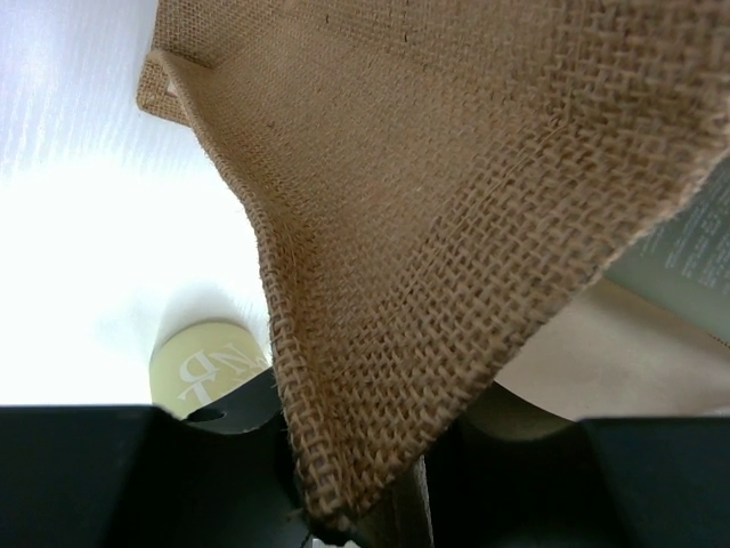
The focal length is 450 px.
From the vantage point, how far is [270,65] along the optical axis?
177 millimetres

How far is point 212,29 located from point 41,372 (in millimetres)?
225

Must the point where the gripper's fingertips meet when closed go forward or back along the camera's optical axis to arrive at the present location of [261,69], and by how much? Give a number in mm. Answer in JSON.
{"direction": "forward", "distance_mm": 33}

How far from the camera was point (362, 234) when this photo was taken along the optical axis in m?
0.102

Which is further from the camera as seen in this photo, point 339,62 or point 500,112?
point 339,62

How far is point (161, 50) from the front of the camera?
215mm

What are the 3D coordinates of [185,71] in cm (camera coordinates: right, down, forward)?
(-8.5, -9.3, 20.2)

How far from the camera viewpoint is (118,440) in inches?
1.32

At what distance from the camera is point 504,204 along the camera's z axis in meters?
0.080

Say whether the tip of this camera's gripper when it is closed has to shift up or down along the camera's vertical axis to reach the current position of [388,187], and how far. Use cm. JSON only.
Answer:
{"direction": "up", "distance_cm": 3.9}

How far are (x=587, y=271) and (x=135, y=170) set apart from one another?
251 mm

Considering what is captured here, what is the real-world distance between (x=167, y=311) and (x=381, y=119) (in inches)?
9.07

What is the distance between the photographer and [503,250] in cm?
7.6

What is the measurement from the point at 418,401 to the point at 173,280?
9.82 inches

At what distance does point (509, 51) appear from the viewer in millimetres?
83

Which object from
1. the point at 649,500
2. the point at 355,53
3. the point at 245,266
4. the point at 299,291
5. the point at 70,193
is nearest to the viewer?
the point at 649,500

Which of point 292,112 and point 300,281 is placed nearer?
point 300,281

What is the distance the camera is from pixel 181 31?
215mm

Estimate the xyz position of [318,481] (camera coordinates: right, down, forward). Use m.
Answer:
(-0.008, 0.033, 0.071)

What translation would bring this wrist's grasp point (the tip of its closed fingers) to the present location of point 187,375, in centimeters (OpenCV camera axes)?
(-10.9, 4.0, 11.3)

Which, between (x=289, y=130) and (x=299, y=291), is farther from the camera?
(x=289, y=130)

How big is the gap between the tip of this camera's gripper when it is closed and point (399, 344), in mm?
68

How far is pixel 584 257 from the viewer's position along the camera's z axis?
2.62 inches

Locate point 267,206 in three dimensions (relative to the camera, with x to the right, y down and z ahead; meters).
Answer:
(-0.028, -0.019, 0.120)

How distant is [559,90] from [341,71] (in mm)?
81

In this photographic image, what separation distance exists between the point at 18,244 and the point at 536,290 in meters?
0.272

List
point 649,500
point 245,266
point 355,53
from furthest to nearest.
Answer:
point 245,266
point 355,53
point 649,500
